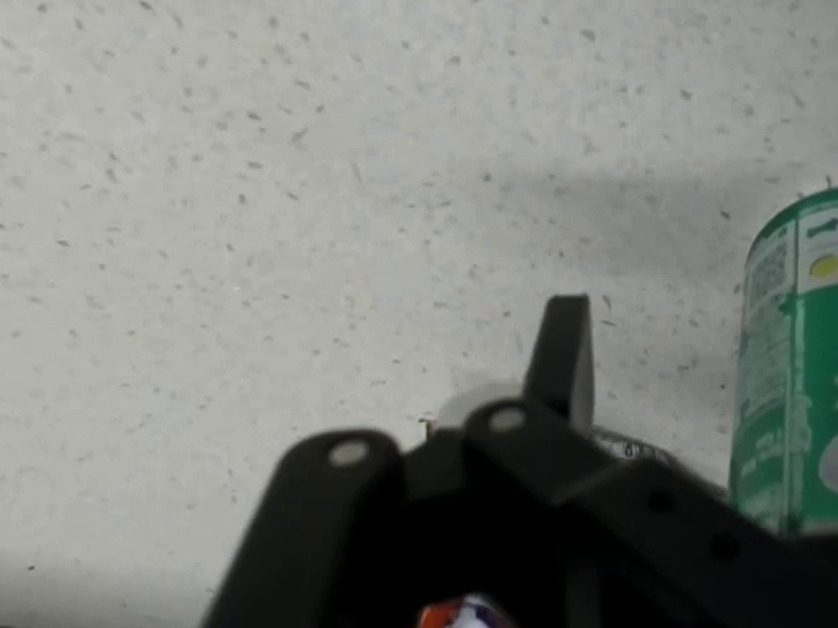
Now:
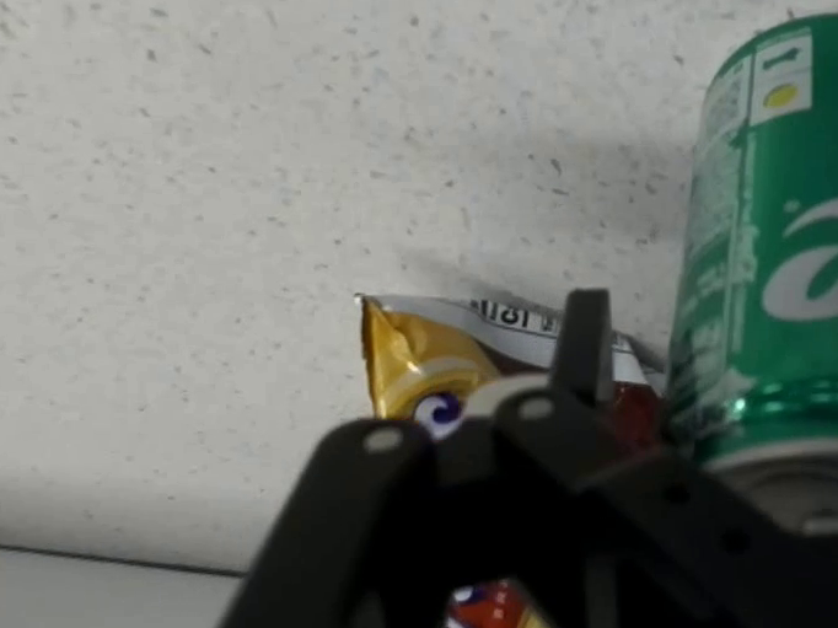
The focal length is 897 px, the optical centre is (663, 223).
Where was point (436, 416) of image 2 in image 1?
hidden
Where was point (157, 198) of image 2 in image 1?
[231, 319]
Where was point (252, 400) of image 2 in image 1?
hidden
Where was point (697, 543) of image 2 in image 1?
on the gripper
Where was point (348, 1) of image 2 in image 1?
[428, 160]
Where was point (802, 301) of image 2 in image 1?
out of view
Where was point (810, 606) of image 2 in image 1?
on the gripper
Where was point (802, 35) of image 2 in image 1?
out of view
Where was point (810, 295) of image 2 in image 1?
out of view
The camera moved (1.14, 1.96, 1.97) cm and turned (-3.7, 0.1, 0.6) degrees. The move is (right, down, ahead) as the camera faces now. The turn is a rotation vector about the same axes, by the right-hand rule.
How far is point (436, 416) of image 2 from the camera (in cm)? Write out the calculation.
Same point in image 1: hidden, so can't triangulate
Depth: about 22.4 cm
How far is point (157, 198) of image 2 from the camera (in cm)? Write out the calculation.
Same point in image 1: (231, 319)
Lens distortion: small
Without the rotation = (231, 319) rotated by (3.7, -0.1, -0.6) degrees = (232, 265)
Disparity in x = 232 - 157 = 75 px
Pixels from centre = 232 - 663 = -431 px
Depth = (focal length * move right - pixels from centre * move ahead) / disparity = (897 * 1.14 - (-431) * 1.97) / 75 = (1022.58 - (-849.07)) / 75 = 1871.65 / 75 = 25.0 cm
